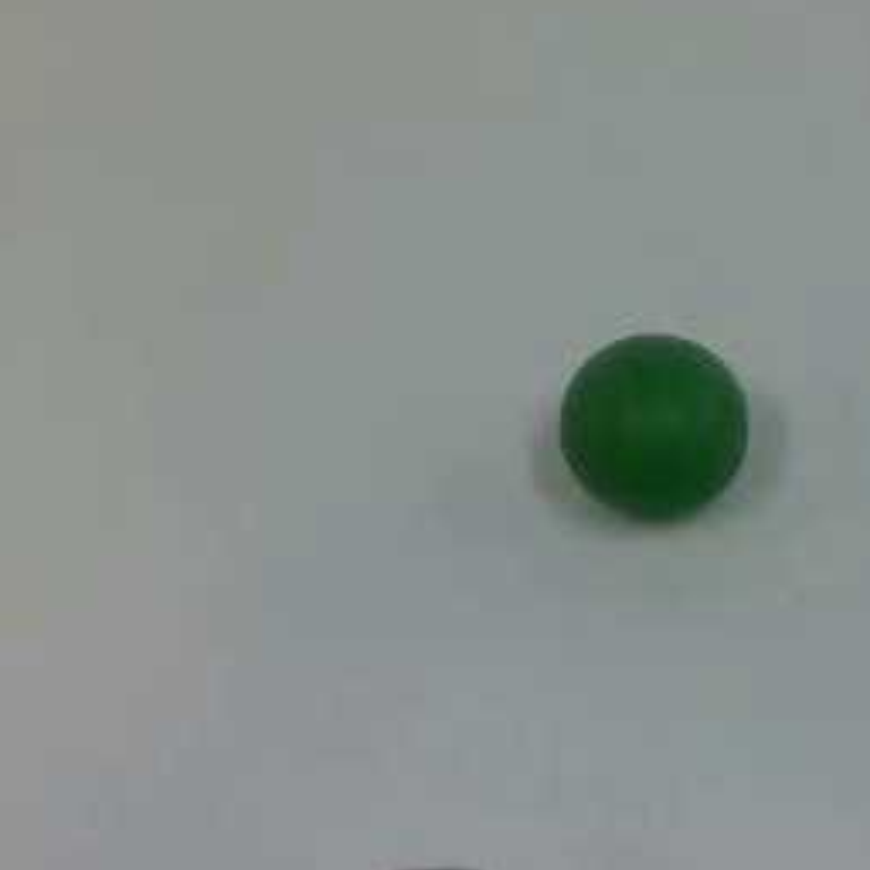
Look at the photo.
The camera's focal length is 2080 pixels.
Q: Is the ball more than 0.7in in width?
A: yes
Q: From the camera, how far is the ball? No need to be exact.
A: 18in
